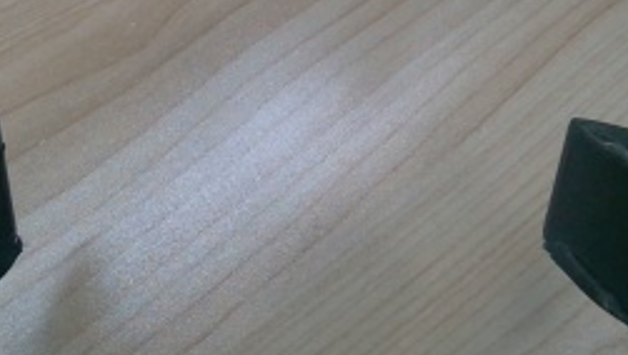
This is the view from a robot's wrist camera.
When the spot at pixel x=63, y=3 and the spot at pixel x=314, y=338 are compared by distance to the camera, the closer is the spot at pixel x=314, y=338.
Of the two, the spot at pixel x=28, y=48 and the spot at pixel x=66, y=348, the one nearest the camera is the spot at pixel x=66, y=348.
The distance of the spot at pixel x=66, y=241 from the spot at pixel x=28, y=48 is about 2.1 inches.
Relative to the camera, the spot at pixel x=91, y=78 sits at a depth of 5.0 inches.
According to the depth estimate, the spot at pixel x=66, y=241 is 4.3 inches from the camera.
